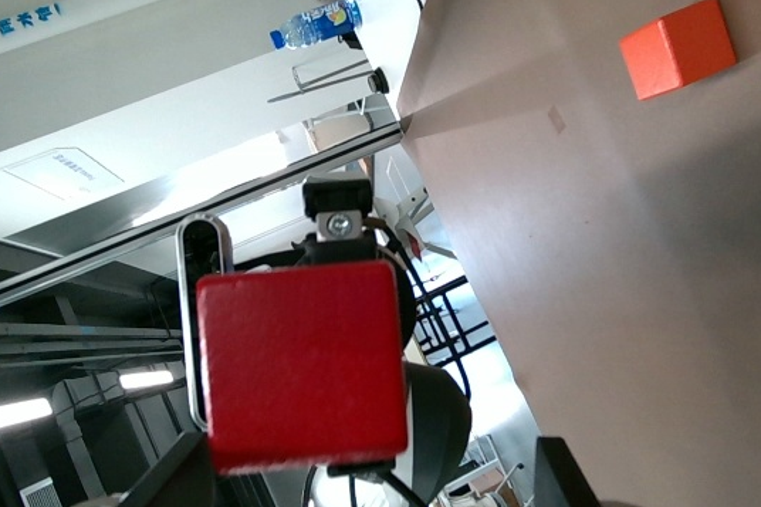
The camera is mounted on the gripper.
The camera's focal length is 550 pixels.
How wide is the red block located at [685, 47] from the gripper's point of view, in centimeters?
4.7
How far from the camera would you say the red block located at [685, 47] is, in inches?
14.4
